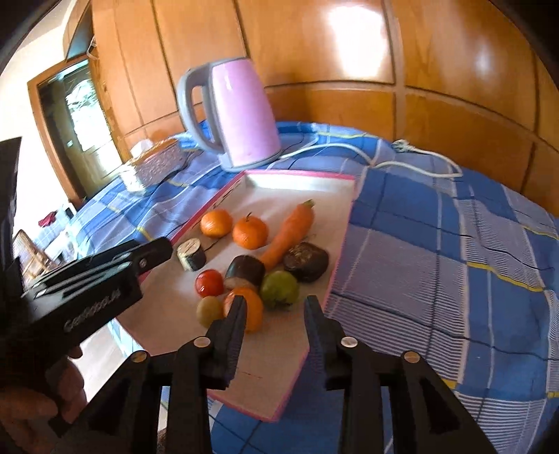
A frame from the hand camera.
Q: If a cover slid in from the right edge of the image, would the carrot be hidden before or after the red tomato at pixel 208,284?
A: before
Q: To crop this photo so the carrot stays in but the red tomato at pixel 208,284 is cut off, which side should I trim from, right or left?
A: left
Q: With only the camera's flash as light, would the pink electric kettle receive less flash light than the carrot?
A: yes
Q: With y pointing up, when moving the mouse from the carrot to the pink electric kettle, is the vertical offset positive or negative?
A: positive
Q: If you index the photo as a matrix with rows counted from the top, does the green fruit at pixel 280,287 sit in a later row than the pink electric kettle?
A: yes
